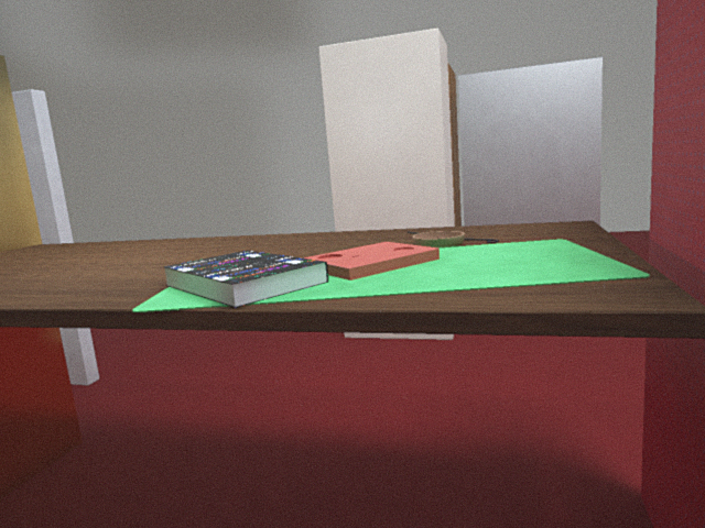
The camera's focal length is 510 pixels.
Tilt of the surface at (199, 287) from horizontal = 90 deg
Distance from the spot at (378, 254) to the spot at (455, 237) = 18.6 cm
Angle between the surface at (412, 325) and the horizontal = 90 deg
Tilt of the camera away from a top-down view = 79 deg
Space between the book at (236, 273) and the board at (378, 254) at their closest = 2.4 cm
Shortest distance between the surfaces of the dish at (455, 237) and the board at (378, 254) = 5.3 cm
